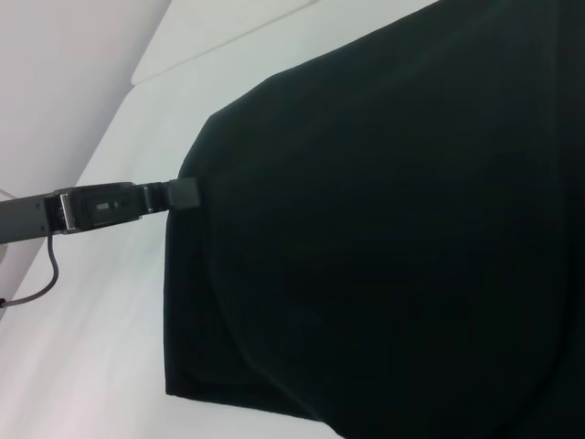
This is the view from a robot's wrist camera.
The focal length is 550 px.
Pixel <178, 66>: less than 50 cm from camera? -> No.
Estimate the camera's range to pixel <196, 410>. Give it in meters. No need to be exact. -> I'd estimate 0.34 m.
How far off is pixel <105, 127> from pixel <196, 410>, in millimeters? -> roughly 647 mm
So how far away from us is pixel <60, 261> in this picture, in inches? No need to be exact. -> I'd estimate 26 in.
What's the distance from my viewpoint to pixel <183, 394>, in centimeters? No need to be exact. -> About 35 cm from the camera.
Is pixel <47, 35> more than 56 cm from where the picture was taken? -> Yes.
